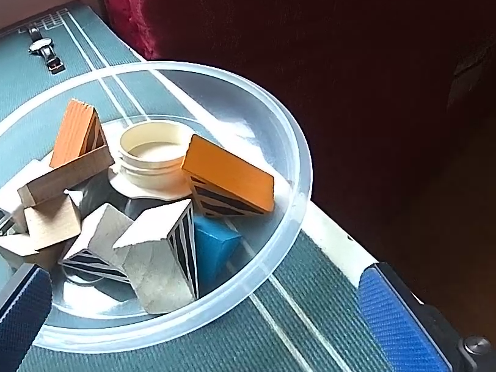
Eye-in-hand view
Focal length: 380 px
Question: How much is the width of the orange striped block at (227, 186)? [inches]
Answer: About 1.5 inches.

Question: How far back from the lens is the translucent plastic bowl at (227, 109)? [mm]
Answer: Approximately 275 millimeters.

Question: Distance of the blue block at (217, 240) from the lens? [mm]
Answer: Looks like 189 millimeters.

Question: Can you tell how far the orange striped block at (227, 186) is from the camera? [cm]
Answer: 20.4 centimeters, roughly.

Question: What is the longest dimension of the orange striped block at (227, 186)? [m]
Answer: I make the orange striped block at (227, 186) about 0.057 meters.

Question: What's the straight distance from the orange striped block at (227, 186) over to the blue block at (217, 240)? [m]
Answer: Best guess: 0.032 meters.

